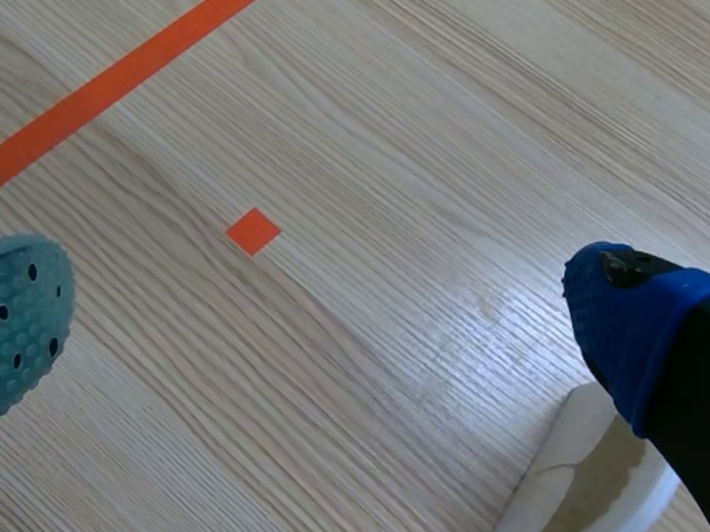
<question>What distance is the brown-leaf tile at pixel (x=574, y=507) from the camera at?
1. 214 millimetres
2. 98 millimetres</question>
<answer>1</answer>
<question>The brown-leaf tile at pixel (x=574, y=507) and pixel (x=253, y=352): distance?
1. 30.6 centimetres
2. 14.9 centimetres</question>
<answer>2</answer>
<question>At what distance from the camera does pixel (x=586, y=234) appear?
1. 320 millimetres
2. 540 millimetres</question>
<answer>1</answer>
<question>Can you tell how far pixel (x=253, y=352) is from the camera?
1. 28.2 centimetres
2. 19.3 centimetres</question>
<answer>1</answer>
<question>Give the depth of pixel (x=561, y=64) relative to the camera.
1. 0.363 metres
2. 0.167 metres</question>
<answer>1</answer>
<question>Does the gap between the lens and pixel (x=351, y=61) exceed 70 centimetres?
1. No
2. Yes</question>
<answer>1</answer>
